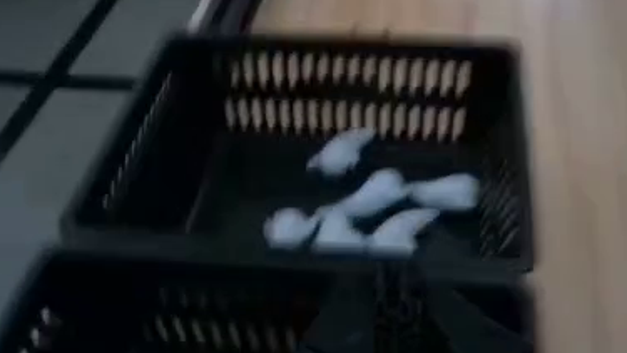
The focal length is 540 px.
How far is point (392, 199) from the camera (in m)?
0.225
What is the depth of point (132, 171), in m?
0.206
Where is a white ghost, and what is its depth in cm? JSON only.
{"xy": [333, 161], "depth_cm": 23.9}
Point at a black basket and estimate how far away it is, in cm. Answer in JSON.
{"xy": [244, 102], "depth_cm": 25.5}
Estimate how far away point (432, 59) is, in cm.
23.0
